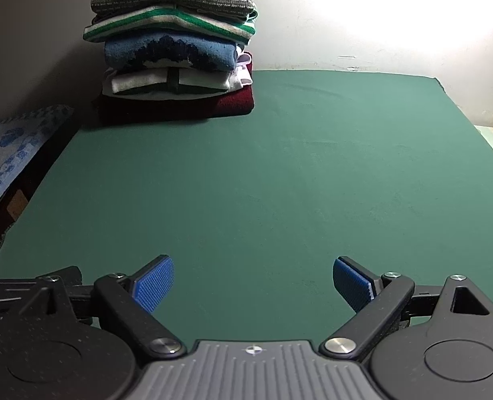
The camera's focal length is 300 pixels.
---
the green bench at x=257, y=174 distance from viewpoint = 15.9 in
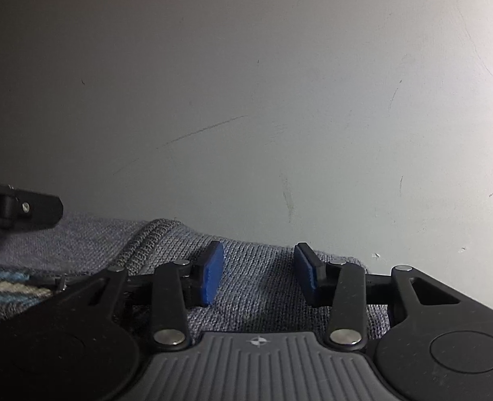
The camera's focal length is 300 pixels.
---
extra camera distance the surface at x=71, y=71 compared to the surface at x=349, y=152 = 2.0 in
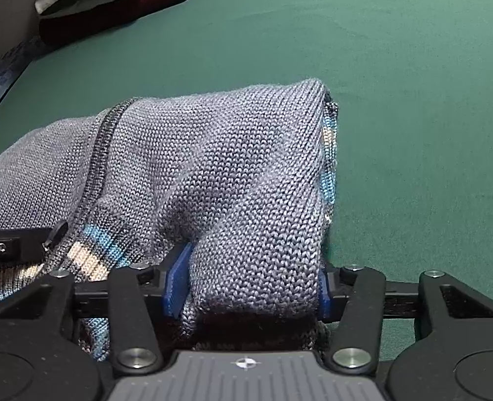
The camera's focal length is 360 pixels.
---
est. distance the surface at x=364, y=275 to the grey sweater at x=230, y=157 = 2.6 in
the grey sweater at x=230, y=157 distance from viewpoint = 5.3 in
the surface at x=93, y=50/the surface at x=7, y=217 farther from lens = The surface at x=93, y=50
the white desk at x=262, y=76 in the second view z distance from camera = 12.0 in
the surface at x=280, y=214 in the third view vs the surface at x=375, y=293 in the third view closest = The surface at x=375, y=293 in the third view
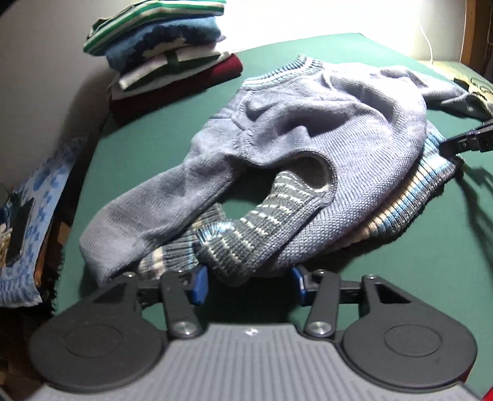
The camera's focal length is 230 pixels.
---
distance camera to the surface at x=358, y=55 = 15.9 in
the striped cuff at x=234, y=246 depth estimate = 5.3 in
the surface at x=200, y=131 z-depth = 11.5 in
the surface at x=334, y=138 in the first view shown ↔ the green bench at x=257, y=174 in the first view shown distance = 5.8 in
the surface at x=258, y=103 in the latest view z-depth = 12.1 in
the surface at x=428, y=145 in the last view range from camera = 7.8 in
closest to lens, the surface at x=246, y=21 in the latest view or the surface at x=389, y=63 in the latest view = The surface at x=389, y=63 in the latest view
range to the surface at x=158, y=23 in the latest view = 10.5 in
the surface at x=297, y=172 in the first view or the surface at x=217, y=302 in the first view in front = The surface at x=217, y=302 in the first view
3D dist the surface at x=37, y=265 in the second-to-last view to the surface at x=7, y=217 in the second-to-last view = 1.9 in
